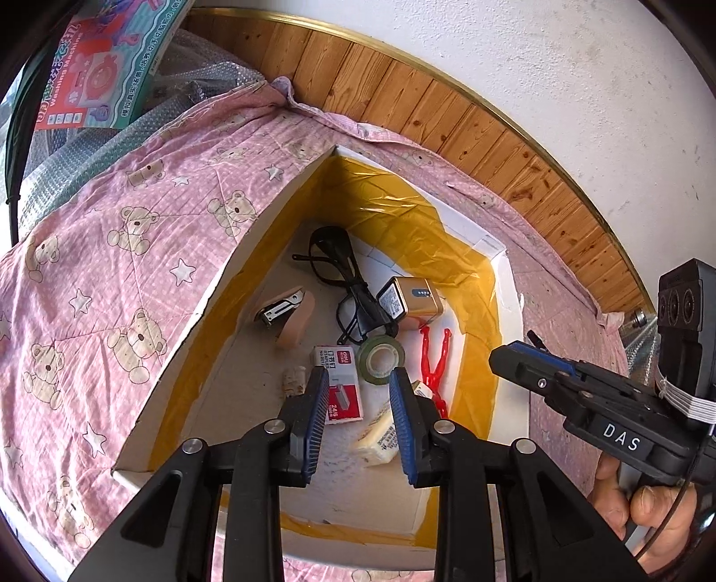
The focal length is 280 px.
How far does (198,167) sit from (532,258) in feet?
2.418

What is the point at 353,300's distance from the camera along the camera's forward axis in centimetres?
29.7

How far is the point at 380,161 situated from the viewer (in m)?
0.469

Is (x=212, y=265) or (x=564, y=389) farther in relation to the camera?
(x=212, y=265)

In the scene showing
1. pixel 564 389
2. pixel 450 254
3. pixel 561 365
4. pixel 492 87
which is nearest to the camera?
pixel 564 389

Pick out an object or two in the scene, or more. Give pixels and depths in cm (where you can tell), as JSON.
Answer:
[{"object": "pink bear quilt", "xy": [112, 251]}, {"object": "gold tin", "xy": [409, 300], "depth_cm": 26.9}, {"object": "yellowish packet", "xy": [380, 439], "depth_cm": 18.0}, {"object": "staple box", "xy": [340, 390], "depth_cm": 22.7}, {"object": "beige stapler", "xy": [287, 318], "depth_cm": 24.0}, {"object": "red clip", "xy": [437, 378], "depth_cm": 26.8}]

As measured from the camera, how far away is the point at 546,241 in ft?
1.947

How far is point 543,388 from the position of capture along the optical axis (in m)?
0.119

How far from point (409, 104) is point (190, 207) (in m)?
0.461

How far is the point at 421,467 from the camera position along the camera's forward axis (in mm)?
65

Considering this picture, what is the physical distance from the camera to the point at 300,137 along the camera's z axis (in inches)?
16.28

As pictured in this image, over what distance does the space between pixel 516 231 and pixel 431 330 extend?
1.502 ft

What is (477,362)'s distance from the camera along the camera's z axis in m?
0.246

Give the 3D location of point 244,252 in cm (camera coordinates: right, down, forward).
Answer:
(-6.9, -3.1, 15.6)

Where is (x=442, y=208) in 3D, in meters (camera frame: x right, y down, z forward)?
(0.088, -0.098, 0.264)

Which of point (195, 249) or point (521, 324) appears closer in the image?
point (521, 324)

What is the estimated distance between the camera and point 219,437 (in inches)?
7.01

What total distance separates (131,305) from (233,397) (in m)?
0.132
